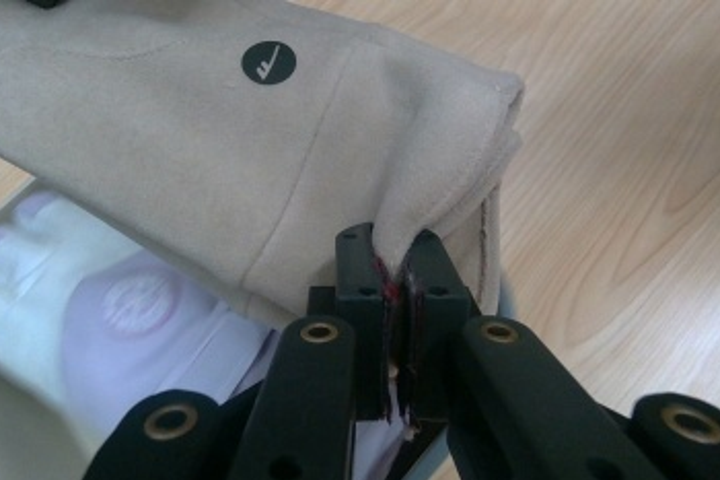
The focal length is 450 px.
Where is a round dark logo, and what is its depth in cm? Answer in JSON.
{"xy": [270, 56], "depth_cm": 13.5}
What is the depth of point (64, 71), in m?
0.127
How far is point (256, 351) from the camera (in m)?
0.151
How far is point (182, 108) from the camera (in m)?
0.127
